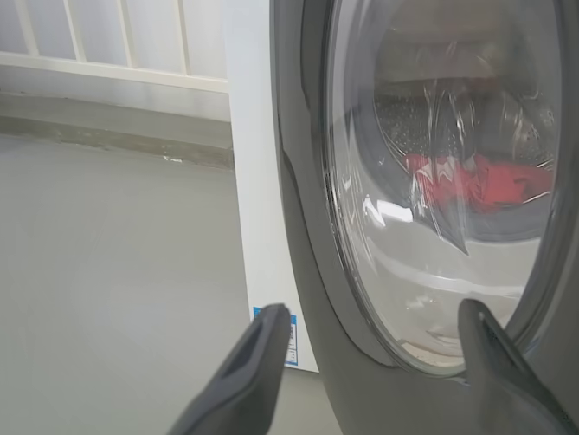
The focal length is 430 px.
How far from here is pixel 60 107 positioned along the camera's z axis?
1.309 meters

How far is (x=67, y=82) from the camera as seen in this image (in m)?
1.291

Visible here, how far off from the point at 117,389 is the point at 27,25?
0.958 metres

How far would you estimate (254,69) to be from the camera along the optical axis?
0.466m

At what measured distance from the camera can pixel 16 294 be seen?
2.849 feet

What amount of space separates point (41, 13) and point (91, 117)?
258 mm

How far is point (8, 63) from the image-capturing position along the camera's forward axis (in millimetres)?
1238

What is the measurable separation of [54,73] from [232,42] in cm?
101.7

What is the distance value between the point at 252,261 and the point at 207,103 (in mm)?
725

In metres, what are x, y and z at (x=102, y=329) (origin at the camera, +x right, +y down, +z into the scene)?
(-0.310, 0.191, 0.783)

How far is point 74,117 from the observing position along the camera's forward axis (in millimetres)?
1267

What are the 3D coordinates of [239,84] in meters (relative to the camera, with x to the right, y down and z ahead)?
(-0.052, -0.142, 0.483)

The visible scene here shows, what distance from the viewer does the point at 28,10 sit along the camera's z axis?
3.806 feet

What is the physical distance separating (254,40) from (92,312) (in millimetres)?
593

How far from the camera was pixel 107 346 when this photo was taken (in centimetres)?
75.1

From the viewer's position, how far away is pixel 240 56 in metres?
0.469

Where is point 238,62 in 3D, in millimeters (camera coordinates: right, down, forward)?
(-51, -162, 472)
